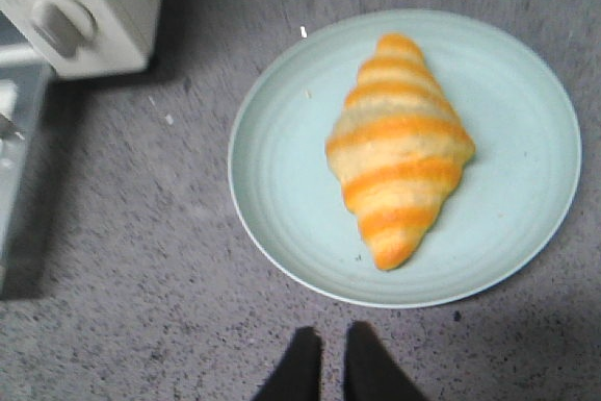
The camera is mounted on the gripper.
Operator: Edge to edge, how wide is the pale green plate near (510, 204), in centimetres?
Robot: 19.8 cm, roughly.
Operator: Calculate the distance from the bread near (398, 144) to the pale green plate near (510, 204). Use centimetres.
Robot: That's roughly 7.8 cm.
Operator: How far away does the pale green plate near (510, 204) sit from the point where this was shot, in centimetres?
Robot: The camera is 29.4 cm from the pale green plate near (510, 204).
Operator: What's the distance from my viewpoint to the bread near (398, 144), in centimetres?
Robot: Estimated at 26.9 cm.
